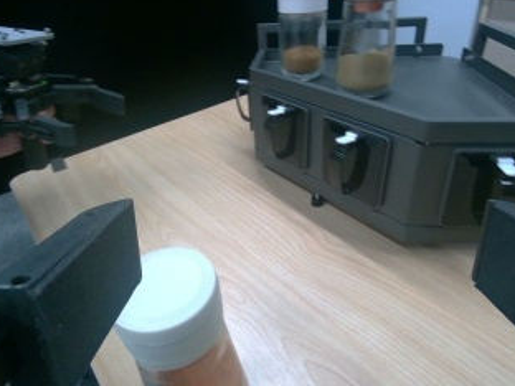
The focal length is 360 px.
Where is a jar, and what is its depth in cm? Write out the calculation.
Location: (170, 329)
Opposite edges: (123, 340), (221, 311)
Apparent size = √((221 − 123)² + (340 − 311)²) = 102 px
Physical size ≈ 5.0 cm
Distance = focal length × physical size ÷ apparent size = 360 × 5.0 ÷ 102 = 17.6 cm
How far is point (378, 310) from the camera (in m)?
0.333
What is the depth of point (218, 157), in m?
0.609
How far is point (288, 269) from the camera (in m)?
0.385
